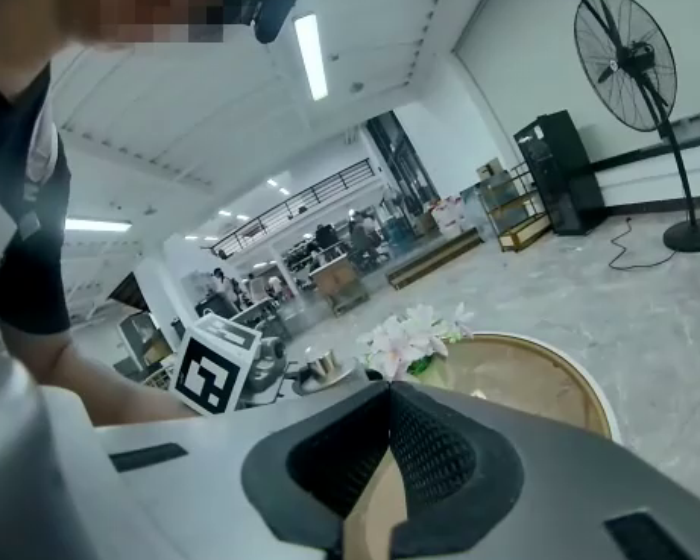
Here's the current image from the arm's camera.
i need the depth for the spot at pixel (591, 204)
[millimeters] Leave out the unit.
1269

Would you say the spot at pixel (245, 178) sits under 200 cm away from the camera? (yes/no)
No

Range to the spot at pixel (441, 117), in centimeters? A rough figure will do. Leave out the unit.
308

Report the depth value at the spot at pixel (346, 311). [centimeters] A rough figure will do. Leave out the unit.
364

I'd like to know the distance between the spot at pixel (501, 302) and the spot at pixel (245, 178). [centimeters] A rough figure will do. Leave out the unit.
410

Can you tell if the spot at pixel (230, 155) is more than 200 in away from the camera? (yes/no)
No

